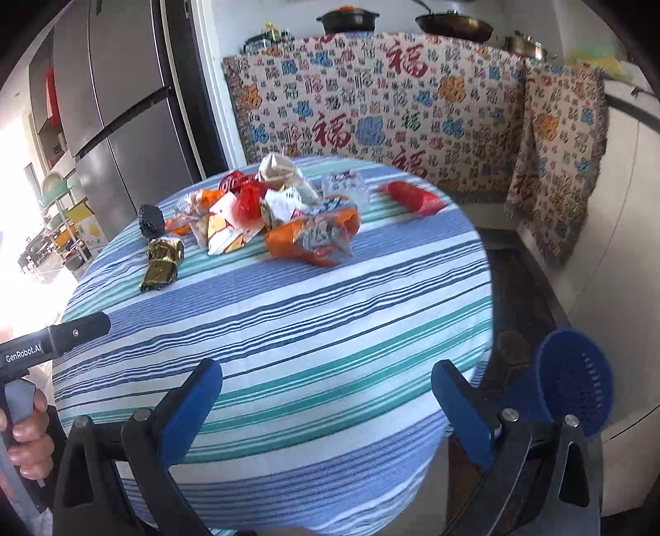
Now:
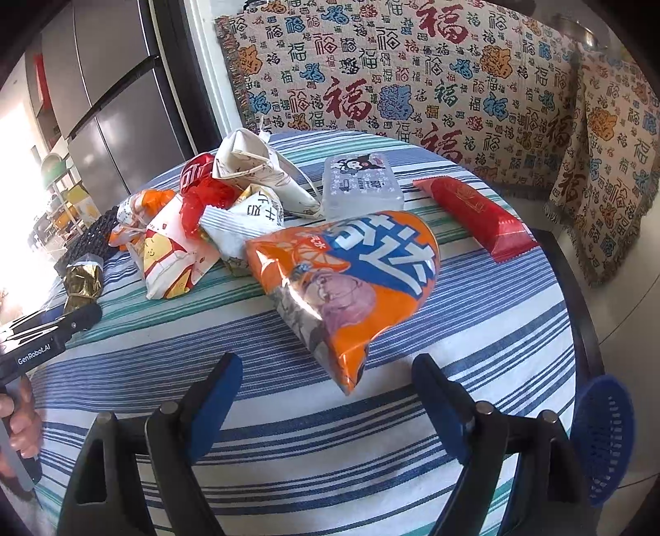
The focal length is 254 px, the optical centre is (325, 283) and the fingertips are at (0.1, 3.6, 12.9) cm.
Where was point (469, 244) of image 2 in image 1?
[411, 216]
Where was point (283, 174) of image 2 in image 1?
[303, 179]
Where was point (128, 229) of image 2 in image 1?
[184, 216]
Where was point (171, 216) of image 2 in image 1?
[225, 205]
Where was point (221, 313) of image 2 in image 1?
[264, 256]
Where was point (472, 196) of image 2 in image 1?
[410, 187]
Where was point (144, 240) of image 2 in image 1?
[206, 219]
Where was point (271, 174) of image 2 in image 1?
[297, 178]
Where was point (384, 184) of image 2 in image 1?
[358, 185]
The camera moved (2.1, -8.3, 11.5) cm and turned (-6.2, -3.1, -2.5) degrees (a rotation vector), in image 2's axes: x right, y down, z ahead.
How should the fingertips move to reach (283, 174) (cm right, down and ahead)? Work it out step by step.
Match in image 1: (303, 179)
Lens distortion: small
Corrected for the turn = (303, 179) rotated by (6.2, 3.1, 2.5) degrees = (321, 145)
Shift in x = 321 − 283 = 38 px
Pixels from centre = 321 − 325 = -4 px
Depth = (focal length × move right − pixels from centre × move ahead) / shift = (254 × 2.1 − (-4) × 11.5) / 38 = (533.4 − (-46)) / 38 = 579.4 / 38 = 15.2 cm
Right of the camera ≈ -2.7 cm
Down from the camera ≈ -7.1 cm
Offset = (right, down, depth) − fingertips = (-2.7, -7.1, 15.2) − (0.1, 3.6, 12.9) = (-2.8, -10.7, 2.3) cm
Between the fingers? no
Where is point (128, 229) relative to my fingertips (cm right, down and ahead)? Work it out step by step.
Match in image 1: (184, 216)
Lens distortion: too large to triangulate
Depth ≈ 19.2 cm
Right of the camera ≈ -19.7 cm
Down from the camera ≈ -5.4 cm
Offset = (right, down, depth) − fingertips = (-19.7, -5.4, 19.2) − (0.1, 3.6, 12.9) = (-19.8, -9.0, 6.3) cm
Between the fingers? no
